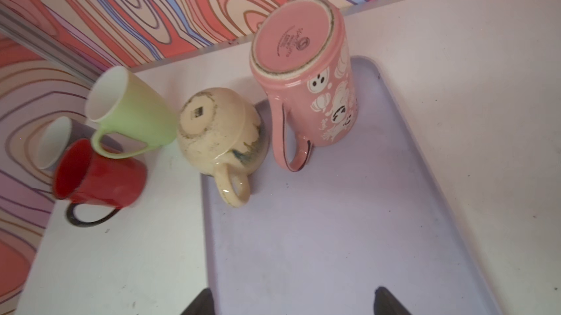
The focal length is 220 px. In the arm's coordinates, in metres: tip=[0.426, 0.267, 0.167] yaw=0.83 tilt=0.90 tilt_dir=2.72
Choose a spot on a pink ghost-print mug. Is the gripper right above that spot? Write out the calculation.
Pink ghost-print mug: pixel (299, 55)
Spot straight below the gripper: (342, 279)
Error right in the picture ≈ -0.001 m
Error up in the picture ≈ 0.161 m
Picture right, in the arm's axes = (cos(yaw), sin(yaw)) = (cos(0.83), sin(0.83)) = (0.675, 0.738)
Picture up, in the arm's axes = (-sin(yaw), cos(yaw)) = (-0.738, 0.675)
Move = error right × picture right + error up × picture up = -0.001 × (0.675, 0.738) + 0.161 × (-0.738, 0.675) = (-0.119, 0.108) m
New position = tip + move = (0.426, 0.267) + (-0.119, 0.108) = (0.307, 0.375) m
Length of the move = √((-0.119)² + 0.108²) = 0.161 m
Lined up (within 0.02 m)? 0.161 ≥ 0.02, so no
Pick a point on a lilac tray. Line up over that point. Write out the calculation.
Lilac tray: pixel (345, 227)
Spot straight below the gripper: (342, 279)
Error right in the picture ≈ 0.008 m
Error up in the picture ≈ 0.048 m
Picture right, in the arm's axes = (cos(yaw), sin(yaw)) = (cos(0.83), sin(0.83)) = (0.675, 0.738)
Picture up, in the arm's axes = (-sin(yaw), cos(yaw)) = (-0.738, 0.675)
Move = error right × picture right + error up × picture up = 0.008 × (0.675, 0.738) + 0.048 × (-0.738, 0.675) = (-0.030, 0.038) m
New position = tip + move = (0.426, 0.267) + (-0.030, 0.038) = (0.396, 0.305) m
Length of the move = √((-0.030)² + 0.038²) = 0.048 m
Already lined up (within 0.02 m)? 0.048 ≥ 0.02, so no
